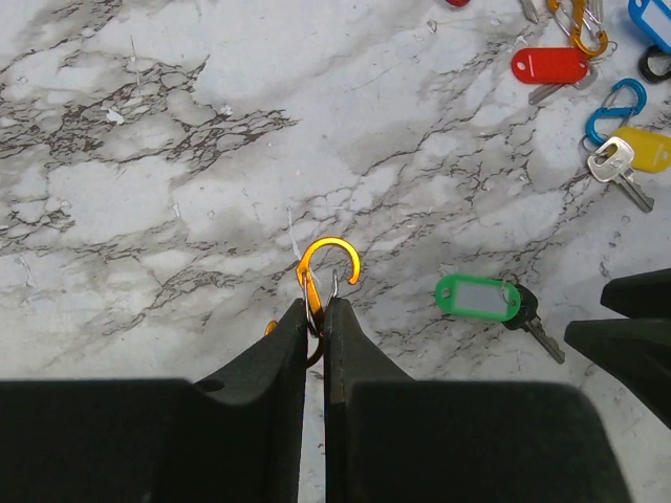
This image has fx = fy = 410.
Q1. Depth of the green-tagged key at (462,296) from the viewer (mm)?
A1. 225 mm

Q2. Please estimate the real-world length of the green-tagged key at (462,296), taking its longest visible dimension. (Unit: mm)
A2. 49 mm

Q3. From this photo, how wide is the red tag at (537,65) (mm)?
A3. 21 mm

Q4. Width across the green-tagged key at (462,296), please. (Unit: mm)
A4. 22 mm

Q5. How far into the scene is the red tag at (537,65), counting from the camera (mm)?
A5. 247 mm

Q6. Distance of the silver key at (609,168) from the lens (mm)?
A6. 246 mm

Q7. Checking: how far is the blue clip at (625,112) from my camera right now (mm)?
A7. 252 mm

